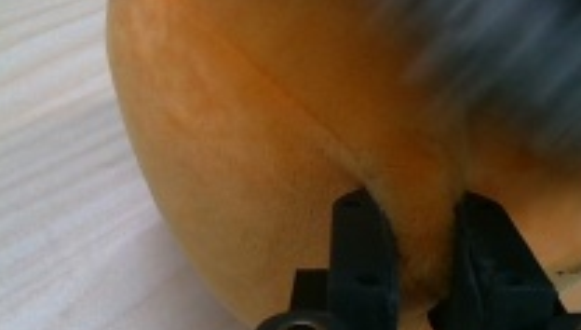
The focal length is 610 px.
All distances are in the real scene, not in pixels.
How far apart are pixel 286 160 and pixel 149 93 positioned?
0.03 metres

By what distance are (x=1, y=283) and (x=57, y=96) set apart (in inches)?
2.86

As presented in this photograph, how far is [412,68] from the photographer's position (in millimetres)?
99

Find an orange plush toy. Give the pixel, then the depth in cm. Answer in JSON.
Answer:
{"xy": [286, 138], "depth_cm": 10.2}

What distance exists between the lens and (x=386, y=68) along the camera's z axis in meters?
0.10

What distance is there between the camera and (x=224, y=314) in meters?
0.18

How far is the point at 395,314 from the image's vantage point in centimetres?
7.8

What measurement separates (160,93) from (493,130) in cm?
5.9

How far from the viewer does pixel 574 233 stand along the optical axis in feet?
0.33

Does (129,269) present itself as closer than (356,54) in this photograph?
No

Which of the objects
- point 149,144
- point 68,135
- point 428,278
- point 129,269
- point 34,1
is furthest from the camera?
point 34,1

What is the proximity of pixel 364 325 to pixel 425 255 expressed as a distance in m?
0.02

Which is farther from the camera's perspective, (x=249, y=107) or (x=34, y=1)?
(x=34, y=1)

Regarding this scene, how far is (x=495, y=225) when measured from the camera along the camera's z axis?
8.9 centimetres

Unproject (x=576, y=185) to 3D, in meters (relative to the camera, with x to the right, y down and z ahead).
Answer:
(0.050, 0.004, 0.101)

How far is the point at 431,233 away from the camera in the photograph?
0.10 m

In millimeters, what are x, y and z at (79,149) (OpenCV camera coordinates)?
(-69, -5, 212)

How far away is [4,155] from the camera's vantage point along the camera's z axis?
0.677 feet
